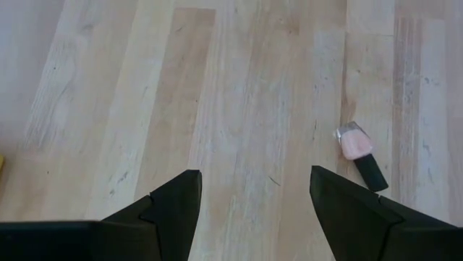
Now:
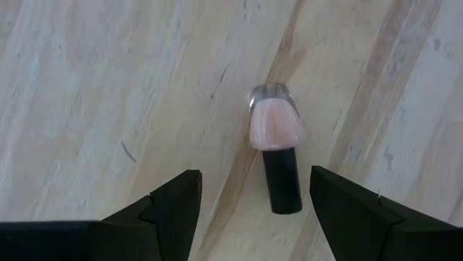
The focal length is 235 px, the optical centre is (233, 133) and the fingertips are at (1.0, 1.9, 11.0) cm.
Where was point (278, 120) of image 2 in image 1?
[358, 141]
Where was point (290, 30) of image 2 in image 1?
[344, 93]
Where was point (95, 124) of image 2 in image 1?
[251, 169]
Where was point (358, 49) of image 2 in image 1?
[384, 93]
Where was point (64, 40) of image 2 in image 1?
[223, 128]
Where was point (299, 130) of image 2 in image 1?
[370, 143]
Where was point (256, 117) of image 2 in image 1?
[344, 142]
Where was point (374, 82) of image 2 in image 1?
[400, 108]
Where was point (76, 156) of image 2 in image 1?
[243, 190]
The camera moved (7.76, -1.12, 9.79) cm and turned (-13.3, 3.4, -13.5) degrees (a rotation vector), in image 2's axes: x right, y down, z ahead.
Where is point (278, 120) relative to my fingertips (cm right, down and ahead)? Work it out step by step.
Same point in image 1: (358, 141)
Lens distortion: small
Corrected for the turn = (358, 141) rotated by (13.3, -3.4, 13.5) degrees = (342, 114)
Disparity in x = 342 - 278 = 64 px
Pixels from centre = 342 - 233 = 109 px
Depth = (focal length * move right - pixels from centre * move ahead) / disparity = (235 * 7.76 - 109 * 9.79) / 64 = (1823.6 - 1067.11) / 64 = 756.49 / 64 = 11.8 cm
Right of the camera = (x - centre x) * depth / focal length = (278 - 233) * 11.8 / 235 = 2.3 cm
Down from the camera = (y - centre y) * depth / focal length = (120 - 133) * 11.8 / 235 = -0.7 cm
Offset = (right, down, depth) - fingertips = (2.3, -0.7, 11.8) - (1.0, 1.9, 11.0) = (1.3, -2.6, 0.8) cm
Is that point where the fingertips would close? no
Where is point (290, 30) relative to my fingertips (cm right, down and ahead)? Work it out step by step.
Same point in image 1: (344, 93)
Lens distortion: small
Corrected for the turn = (344, 93) rotated by (13.3, -3.4, 13.5) degrees = (346, 63)
Disparity in x = 346 - 290 = 56 px
Pixels from centre = 346 - 233 = 113 px
Depth = (focal length * move right - pixels from centre * move ahead) / disparity = (235 * 7.76 - 113 * 9.79) / 56 = (1823.6 - 1106.27) / 56 = 717.33 / 56 = 12.8 cm
Right of the camera = (x - centre x) * depth / focal length = (290 - 233) * 12.8 / 235 = 3.1 cm
Down from the camera = (y - centre y) * depth / focal length = (30 - 133) * 12.8 / 235 = -5.6 cm
Offset = (right, down, depth) - fingertips = (3.1, -5.6, 12.8) - (1.0, 1.9, 11.0) = (2.1, -7.5, 1.8) cm
Is that point where the fingertips would close? no
